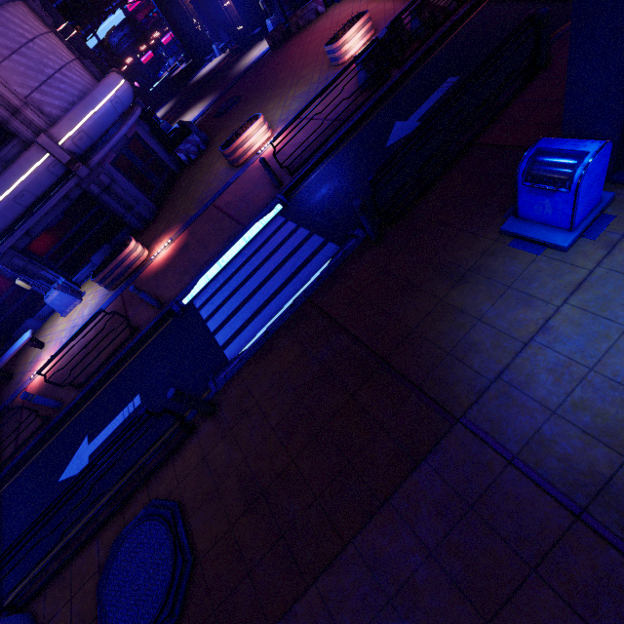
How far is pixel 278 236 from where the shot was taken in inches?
361

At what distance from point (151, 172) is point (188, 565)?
16727 millimetres

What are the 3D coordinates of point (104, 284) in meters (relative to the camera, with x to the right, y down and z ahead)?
(-8.19, -1.10, 12.33)

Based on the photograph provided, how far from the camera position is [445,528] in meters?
3.65

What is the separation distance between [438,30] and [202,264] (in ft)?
37.2

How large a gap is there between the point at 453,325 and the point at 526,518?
8.33 ft

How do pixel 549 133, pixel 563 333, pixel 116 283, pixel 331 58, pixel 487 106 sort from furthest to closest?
pixel 331 58, pixel 116 283, pixel 487 106, pixel 549 133, pixel 563 333

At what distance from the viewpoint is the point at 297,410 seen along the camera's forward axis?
5.48 m

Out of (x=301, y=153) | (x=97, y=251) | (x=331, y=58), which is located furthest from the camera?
(x=97, y=251)

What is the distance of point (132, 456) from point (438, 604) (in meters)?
6.77

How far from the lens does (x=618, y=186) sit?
188 inches

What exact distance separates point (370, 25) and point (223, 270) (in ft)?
41.3

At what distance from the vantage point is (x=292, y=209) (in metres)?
9.58

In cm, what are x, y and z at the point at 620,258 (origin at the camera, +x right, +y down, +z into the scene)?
(420, -72, 425)

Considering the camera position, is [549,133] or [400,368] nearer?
[400,368]

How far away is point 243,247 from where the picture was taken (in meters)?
9.74

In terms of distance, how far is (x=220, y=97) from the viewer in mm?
22188

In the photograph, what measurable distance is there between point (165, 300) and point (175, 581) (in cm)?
743

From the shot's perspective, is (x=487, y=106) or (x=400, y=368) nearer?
(x=400, y=368)

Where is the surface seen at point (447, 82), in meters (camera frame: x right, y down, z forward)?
(3.93, -6.68, 9.08)

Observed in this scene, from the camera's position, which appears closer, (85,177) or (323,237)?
(323,237)

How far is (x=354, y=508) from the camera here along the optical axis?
13.9 ft

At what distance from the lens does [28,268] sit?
13.6 m
